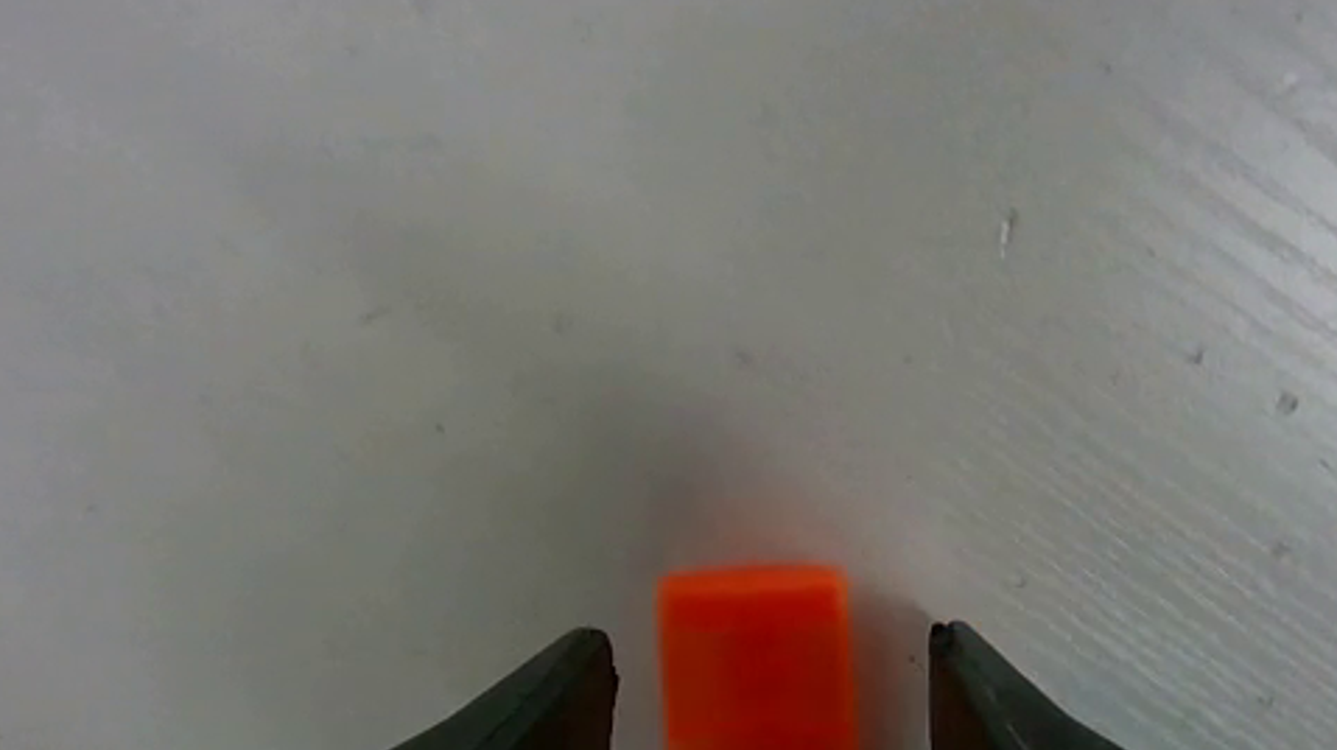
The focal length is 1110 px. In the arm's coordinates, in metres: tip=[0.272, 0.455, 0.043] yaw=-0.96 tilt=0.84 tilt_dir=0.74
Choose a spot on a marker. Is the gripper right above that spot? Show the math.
Marker: at (759, 695)
Going straight down, the gripper lands at: (769, 649)
Offset right in the picture: about -0.001 m
Offset up in the picture: about -0.004 m
Picture right, in the arm's axes = (cos(yaw), sin(yaw)) = (cos(-0.96), sin(-0.96)) = (0.574, -0.819)
Picture up, in the arm's axes = (-sin(yaw), cos(yaw)) = (0.819, 0.574)
Move = offset right * picture right + offset up * picture up = -0.001 * (0.574, -0.819) + (-0.004) * (0.819, 0.574) = (-0.004, -0.001) m
Goal = tip + move = (0.272, 0.455) + (-0.004, -0.001) = (0.268, 0.454) m
Distance to move = sqrt((-0.004)^2 + (-0.001)^2) = 0.004 m
Lined up (within 0.02 m)? 0.004 < 0.02, so yes
